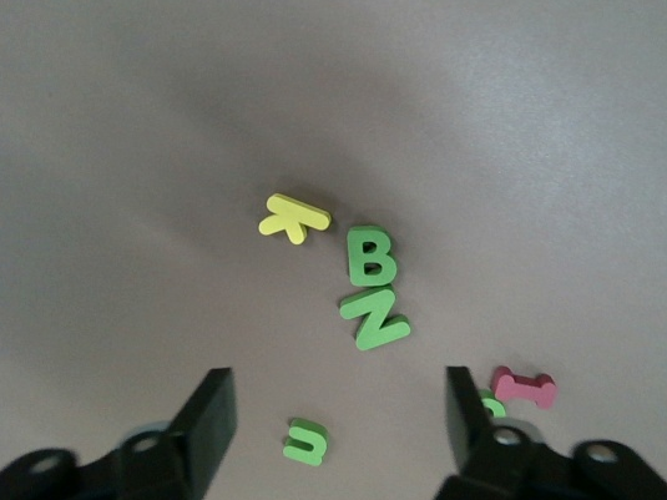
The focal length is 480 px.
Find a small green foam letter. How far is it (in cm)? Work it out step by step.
Position in the image: (307, 443)
Edges: (289, 436), (326, 448)
Size in pixels = √((326 - 289)² + (448 - 436)²) = 39 px
True size ≈ 2.4 cm
Distance from the camera = focal length × true size / size in pixels = 480 × 2.4 / 39 = 29.5 cm
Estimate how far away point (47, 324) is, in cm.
28.3
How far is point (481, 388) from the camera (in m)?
0.271
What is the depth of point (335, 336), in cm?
27.0
